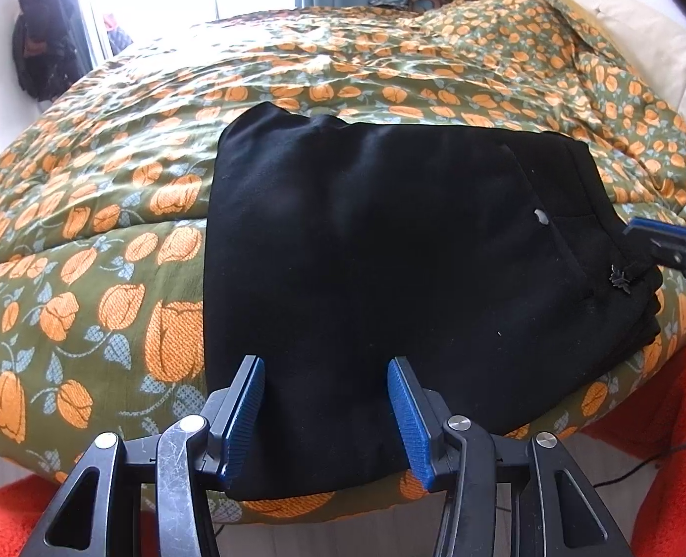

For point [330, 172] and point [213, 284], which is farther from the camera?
point [330, 172]
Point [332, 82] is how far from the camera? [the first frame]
~14.1 in
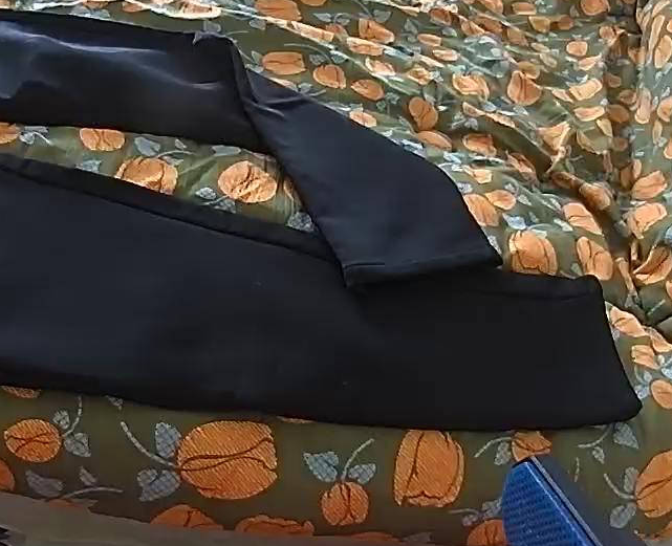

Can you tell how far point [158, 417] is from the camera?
~12.7 in
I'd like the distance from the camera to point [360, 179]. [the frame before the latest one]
~7.2 in
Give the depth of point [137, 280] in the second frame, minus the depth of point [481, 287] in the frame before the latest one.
8.4 in
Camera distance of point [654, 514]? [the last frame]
~15.5 in
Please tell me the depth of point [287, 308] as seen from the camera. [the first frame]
~5.6 in
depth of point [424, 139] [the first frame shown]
~7.8 in
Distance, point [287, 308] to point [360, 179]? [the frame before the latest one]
~3.6 in
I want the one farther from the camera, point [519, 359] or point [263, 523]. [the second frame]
point [519, 359]
